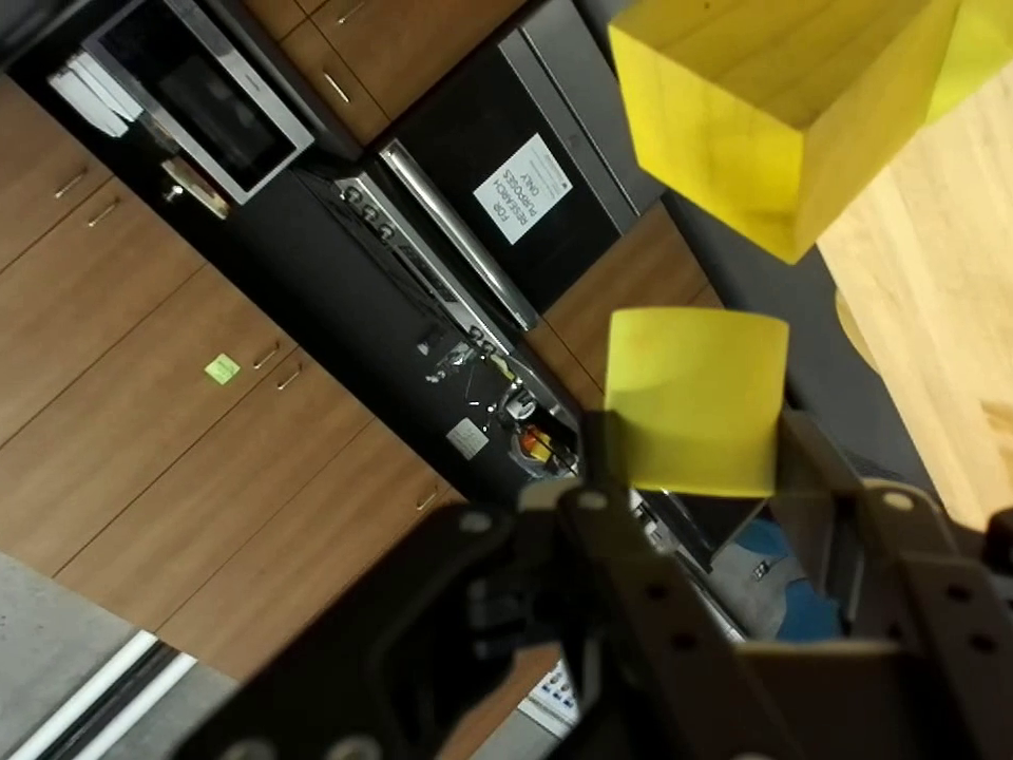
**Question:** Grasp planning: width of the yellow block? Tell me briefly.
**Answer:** Approximately 3.7 cm.

